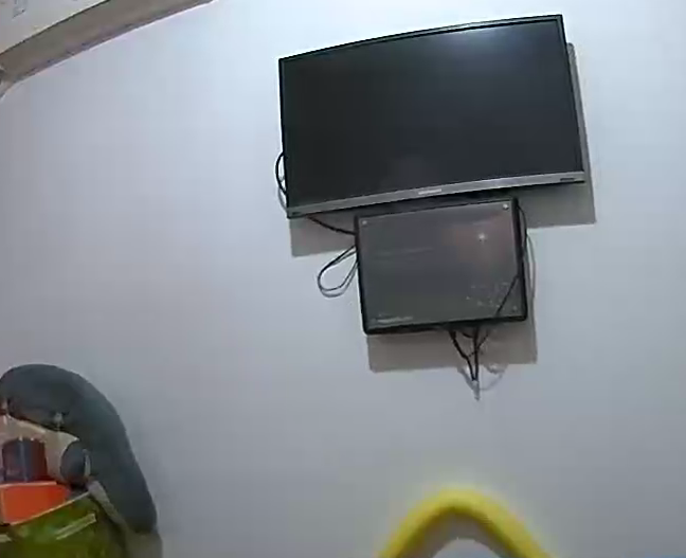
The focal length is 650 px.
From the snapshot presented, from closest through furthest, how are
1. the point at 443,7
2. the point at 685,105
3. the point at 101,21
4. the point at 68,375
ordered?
the point at 685,105
the point at 443,7
the point at 68,375
the point at 101,21

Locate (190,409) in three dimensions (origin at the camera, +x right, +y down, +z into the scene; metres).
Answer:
(-0.435, 0.348, 1.786)

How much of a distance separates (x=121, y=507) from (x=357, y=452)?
2.314 ft

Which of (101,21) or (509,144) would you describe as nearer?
(509,144)

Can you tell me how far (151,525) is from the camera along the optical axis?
1.73 meters

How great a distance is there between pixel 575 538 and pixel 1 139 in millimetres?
2248

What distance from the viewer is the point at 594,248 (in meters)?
1.48

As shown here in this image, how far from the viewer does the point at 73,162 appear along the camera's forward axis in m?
1.97

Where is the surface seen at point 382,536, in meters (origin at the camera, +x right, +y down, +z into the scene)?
(0.093, 0.660, 1.598)

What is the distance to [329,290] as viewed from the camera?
5.503 feet

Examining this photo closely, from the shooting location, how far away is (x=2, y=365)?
2.03 m

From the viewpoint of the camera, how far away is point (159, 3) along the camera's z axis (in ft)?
6.12

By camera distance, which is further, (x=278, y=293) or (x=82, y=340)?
(x=82, y=340)

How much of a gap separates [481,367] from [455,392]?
8.7cm

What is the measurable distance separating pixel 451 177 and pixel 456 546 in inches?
35.74

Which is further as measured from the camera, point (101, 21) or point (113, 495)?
point (101, 21)

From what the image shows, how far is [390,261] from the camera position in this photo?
1551mm

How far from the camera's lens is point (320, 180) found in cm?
162.1

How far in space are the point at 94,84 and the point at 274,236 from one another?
0.87m

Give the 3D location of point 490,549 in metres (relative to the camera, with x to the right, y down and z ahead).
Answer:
(0.359, 0.664, 1.493)

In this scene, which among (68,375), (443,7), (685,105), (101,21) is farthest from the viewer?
(101,21)

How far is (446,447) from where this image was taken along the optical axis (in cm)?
156.2

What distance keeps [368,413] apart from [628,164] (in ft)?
2.93
